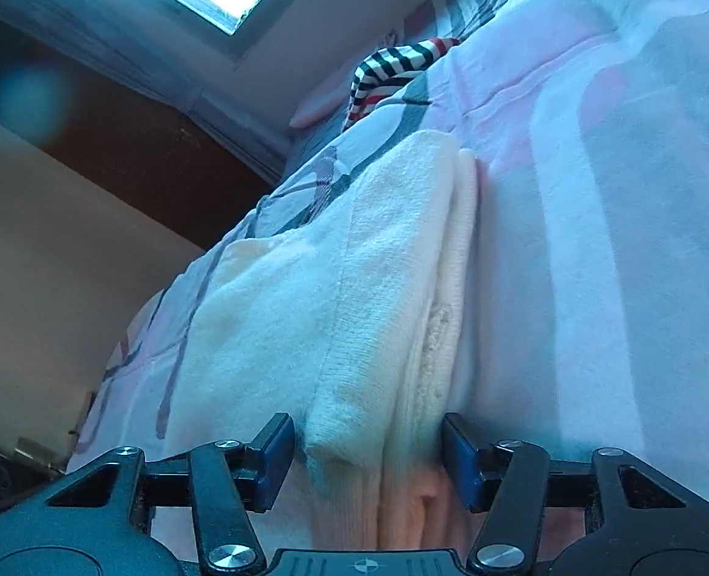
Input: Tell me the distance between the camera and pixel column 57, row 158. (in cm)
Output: 231.6 centimetres
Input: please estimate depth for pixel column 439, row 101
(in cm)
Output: 28.1 centimetres
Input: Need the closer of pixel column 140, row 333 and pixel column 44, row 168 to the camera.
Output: Pixel column 140, row 333
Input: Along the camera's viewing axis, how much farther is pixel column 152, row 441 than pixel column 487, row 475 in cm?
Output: 32.1 centimetres
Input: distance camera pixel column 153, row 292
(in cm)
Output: 256.9 centimetres
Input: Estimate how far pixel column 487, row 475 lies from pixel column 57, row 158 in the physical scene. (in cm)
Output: 302.8 centimetres
